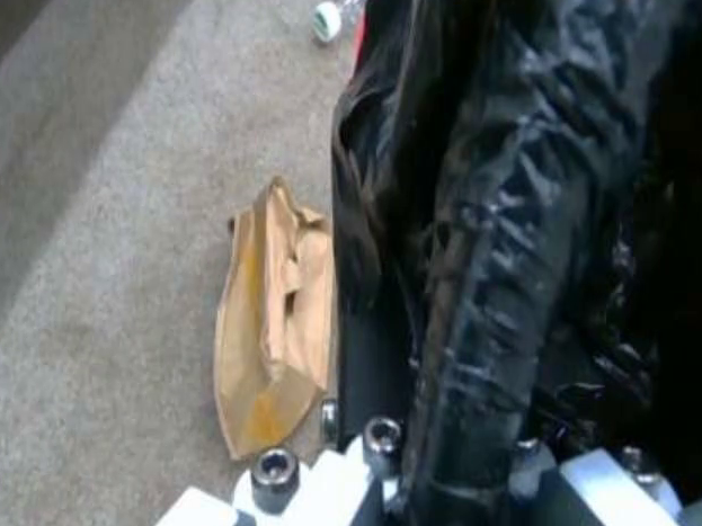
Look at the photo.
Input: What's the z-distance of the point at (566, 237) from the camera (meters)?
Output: About 0.076 meters
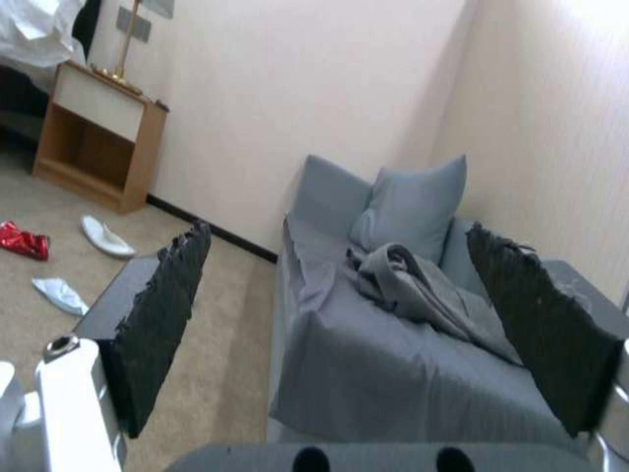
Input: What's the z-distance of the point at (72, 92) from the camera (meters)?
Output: About 1.432 meters
